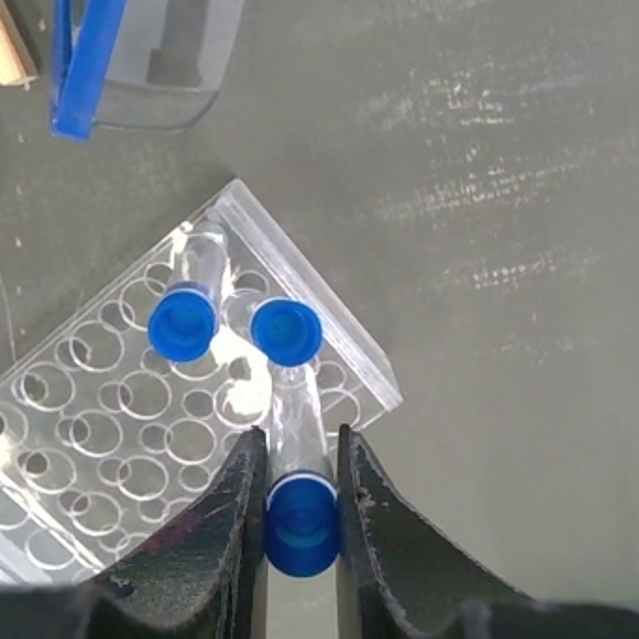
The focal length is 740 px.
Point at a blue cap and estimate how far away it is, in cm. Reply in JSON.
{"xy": [300, 512], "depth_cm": 12.1}
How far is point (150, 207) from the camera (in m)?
0.221
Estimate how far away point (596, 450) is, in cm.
25.8
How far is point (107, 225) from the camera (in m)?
0.222
